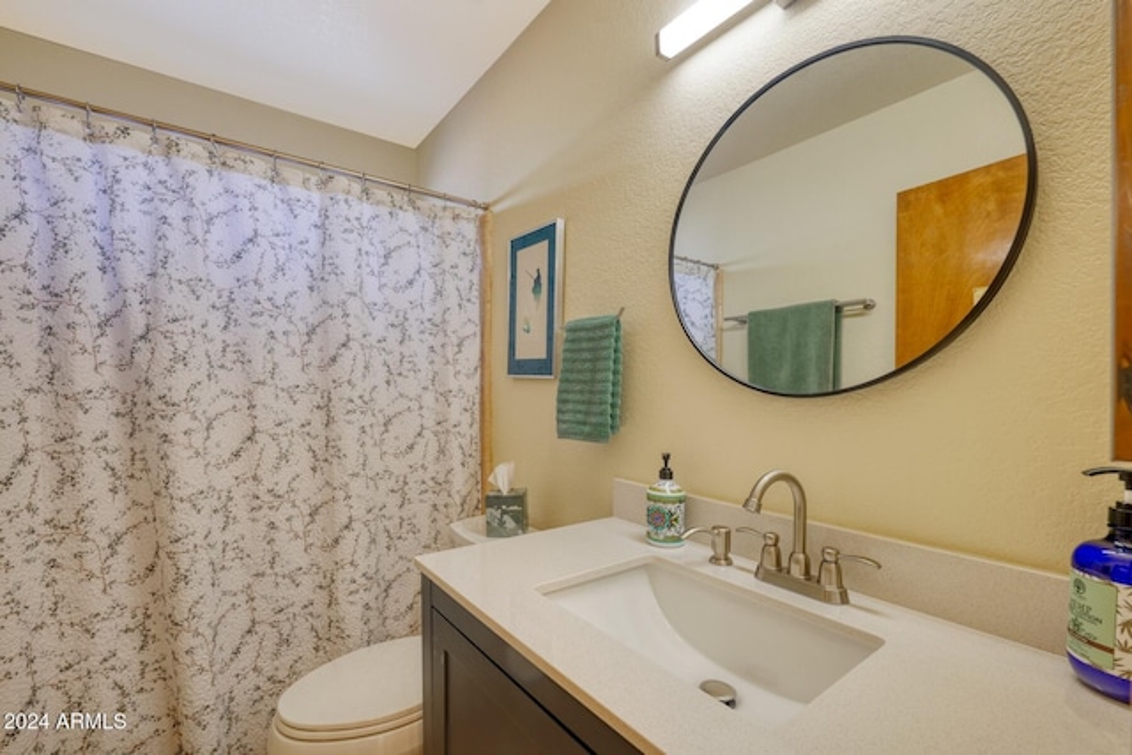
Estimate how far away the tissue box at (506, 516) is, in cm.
143.1
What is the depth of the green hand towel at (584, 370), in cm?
125.0
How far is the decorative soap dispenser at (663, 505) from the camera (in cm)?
99.0
